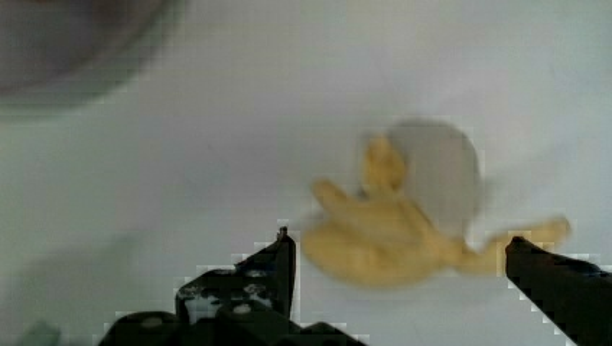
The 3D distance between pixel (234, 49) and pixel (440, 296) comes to 175 millimeters.
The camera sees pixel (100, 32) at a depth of 253 millimeters.
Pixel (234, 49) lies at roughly 250 millimeters from the camera.
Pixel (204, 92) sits 249 millimeters from the camera.
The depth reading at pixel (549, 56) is 247 millimeters.
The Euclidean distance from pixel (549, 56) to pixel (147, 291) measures 253 millimeters.
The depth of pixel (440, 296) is 237 millimeters.
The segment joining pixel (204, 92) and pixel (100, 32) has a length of 69 millimeters.
